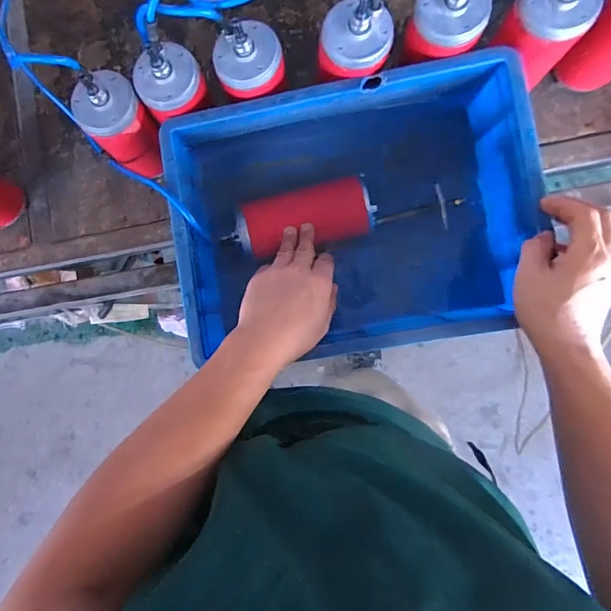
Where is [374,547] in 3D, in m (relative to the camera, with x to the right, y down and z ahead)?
(0.037, 0.135, 0.255)

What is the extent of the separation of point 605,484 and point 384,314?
29.5 centimetres

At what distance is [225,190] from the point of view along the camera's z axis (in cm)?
54.8

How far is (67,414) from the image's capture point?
1.397m

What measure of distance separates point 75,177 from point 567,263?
25.07 inches

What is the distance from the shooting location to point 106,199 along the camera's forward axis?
0.602m

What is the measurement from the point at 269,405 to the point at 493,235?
346 millimetres

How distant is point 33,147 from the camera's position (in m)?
0.603

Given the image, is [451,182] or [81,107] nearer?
[81,107]

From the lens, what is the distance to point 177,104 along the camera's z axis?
17.59 inches

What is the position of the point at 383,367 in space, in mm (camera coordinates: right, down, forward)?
(231, 186, 1361)

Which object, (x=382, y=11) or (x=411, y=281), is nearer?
(x=382, y=11)

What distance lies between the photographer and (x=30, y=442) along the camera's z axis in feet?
4.596

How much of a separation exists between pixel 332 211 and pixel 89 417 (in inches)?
50.51

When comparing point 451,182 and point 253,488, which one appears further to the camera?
point 451,182

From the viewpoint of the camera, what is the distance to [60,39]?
581mm

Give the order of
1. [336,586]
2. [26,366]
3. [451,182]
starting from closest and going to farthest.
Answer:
[336,586], [451,182], [26,366]

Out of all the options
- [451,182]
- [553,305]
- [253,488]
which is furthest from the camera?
[451,182]

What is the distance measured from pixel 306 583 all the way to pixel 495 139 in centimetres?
49.4

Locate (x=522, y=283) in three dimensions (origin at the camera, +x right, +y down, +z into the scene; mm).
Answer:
(204, -23, 432)

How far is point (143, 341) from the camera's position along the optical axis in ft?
4.581

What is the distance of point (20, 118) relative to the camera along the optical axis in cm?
61.5

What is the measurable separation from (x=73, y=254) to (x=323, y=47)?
0.474 metres
